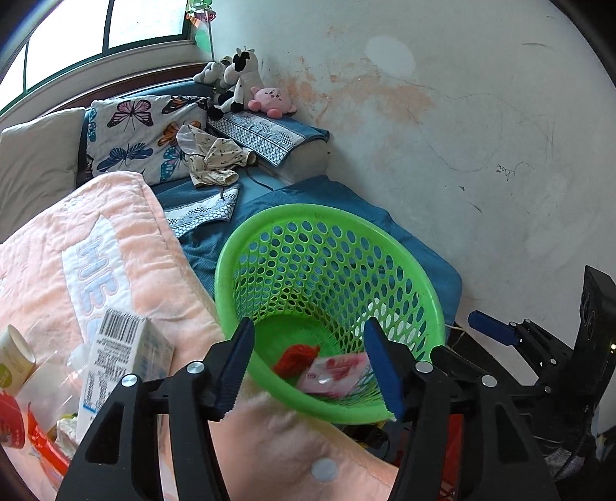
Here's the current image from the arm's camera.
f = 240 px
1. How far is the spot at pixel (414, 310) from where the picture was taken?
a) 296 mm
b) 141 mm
a
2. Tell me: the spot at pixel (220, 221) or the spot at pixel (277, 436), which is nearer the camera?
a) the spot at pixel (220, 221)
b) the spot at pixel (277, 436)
b
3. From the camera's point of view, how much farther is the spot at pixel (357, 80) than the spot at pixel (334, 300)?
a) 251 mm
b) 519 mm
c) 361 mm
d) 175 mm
a
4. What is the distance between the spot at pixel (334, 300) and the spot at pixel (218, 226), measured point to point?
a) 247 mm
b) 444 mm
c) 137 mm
b
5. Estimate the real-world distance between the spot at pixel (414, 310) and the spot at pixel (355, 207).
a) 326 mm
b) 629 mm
b
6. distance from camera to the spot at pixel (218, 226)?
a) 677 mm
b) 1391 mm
a
